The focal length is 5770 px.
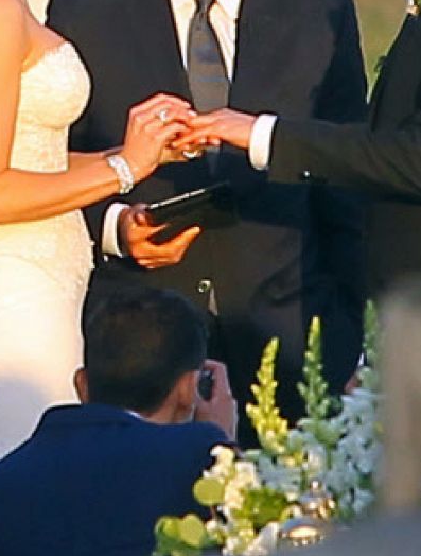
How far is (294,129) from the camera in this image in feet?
37.7

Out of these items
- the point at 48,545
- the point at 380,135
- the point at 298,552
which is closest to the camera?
the point at 298,552

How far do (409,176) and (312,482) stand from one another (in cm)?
196

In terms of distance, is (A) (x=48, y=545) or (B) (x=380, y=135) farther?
(B) (x=380, y=135)

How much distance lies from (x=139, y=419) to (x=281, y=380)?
3.63m

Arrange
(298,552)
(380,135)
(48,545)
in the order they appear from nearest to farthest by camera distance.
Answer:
(298,552) → (48,545) → (380,135)

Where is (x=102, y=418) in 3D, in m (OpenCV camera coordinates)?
(-0.18, 0.23, 9.48)

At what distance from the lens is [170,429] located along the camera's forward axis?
31.6 feet

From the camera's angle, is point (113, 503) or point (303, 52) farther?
point (303, 52)

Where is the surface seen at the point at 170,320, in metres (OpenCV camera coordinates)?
(-0.07, 0.08, 10.09)

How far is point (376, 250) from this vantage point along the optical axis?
11.9 meters

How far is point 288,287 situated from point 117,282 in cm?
40

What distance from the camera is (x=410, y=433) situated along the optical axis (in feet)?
14.6

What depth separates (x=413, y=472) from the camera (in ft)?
14.7

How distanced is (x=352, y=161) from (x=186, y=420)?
1211 millimetres

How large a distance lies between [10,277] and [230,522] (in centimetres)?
321

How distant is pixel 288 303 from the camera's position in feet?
42.6

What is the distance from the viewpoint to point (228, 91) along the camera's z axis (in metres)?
13.0

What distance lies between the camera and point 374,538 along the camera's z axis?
14.1 feet

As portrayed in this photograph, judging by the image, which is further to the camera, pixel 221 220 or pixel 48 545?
pixel 221 220

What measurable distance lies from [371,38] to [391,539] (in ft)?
111

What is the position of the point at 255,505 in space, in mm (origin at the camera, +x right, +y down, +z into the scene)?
(72, 370, 9393)

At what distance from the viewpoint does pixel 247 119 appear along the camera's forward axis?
11679 millimetres
